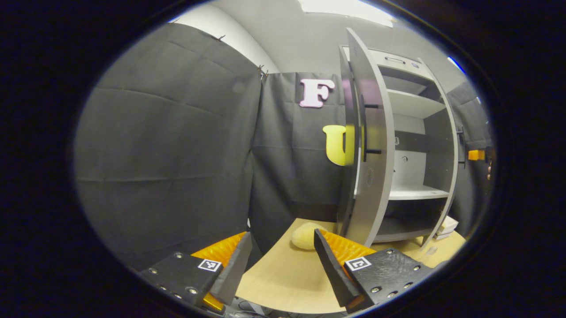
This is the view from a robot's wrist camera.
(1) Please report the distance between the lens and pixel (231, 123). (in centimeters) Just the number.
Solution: 86.9
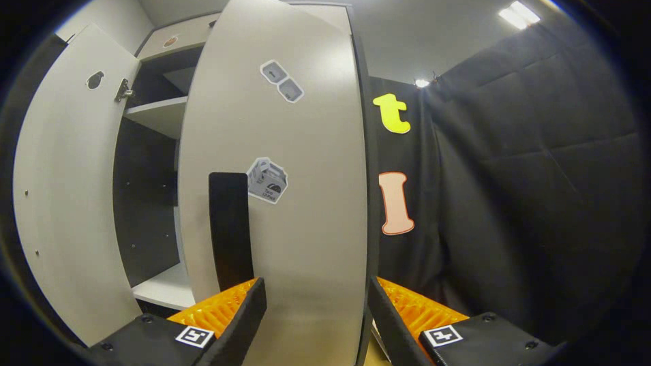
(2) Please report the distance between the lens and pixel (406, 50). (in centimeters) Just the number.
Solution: 109.6
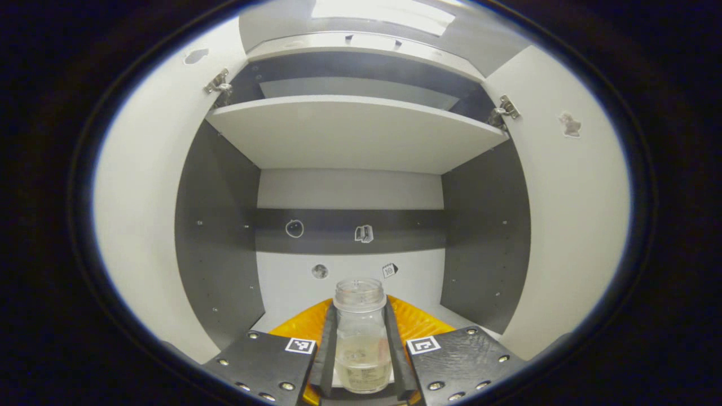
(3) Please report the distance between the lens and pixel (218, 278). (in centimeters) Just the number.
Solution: 20.6
